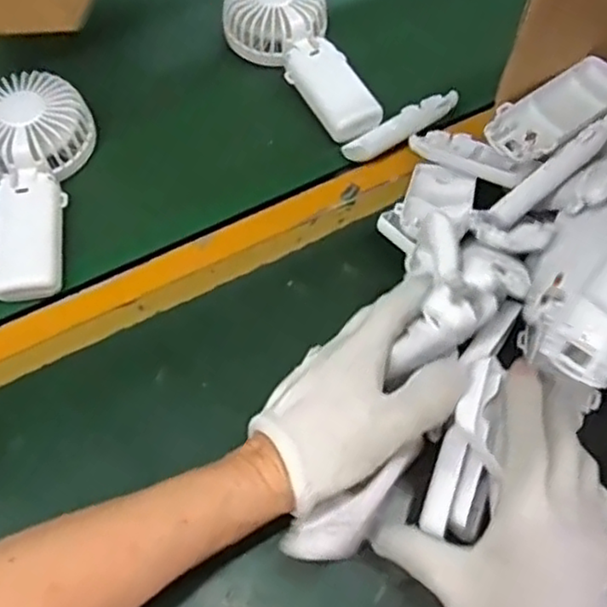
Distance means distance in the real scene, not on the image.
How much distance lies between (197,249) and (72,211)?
9.8 cm

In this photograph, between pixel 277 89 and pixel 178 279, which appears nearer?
pixel 178 279

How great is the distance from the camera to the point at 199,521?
1.069 feet

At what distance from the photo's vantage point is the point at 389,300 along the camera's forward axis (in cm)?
37.9

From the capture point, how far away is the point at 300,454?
0.343 metres

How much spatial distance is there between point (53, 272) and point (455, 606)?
0.321 meters

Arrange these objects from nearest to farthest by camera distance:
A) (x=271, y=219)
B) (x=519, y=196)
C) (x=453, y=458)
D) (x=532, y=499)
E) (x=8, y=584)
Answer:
(x=8, y=584)
(x=532, y=499)
(x=453, y=458)
(x=519, y=196)
(x=271, y=219)

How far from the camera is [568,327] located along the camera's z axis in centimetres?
38.4

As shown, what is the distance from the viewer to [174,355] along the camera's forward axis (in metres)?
0.444

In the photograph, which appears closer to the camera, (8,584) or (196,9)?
(8,584)

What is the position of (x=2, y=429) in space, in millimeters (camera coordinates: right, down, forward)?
(-185, 77, 420)

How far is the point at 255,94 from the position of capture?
54.3cm

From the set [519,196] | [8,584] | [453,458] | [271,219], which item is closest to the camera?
[8,584]

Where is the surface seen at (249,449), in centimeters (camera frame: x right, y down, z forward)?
(-2.8, 7.5, 35.1)

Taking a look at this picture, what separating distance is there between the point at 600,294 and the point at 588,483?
0.103 m

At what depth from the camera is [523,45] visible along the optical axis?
41.3cm

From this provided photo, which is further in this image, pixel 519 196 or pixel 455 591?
pixel 519 196

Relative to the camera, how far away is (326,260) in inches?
18.75

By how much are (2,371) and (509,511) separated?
12.48 inches

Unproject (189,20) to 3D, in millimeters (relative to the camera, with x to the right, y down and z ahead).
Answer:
(-97, -240, 557)

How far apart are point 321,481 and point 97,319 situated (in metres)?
0.203

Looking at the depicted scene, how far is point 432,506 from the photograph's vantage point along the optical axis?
1.194ft

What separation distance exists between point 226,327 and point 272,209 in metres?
0.099
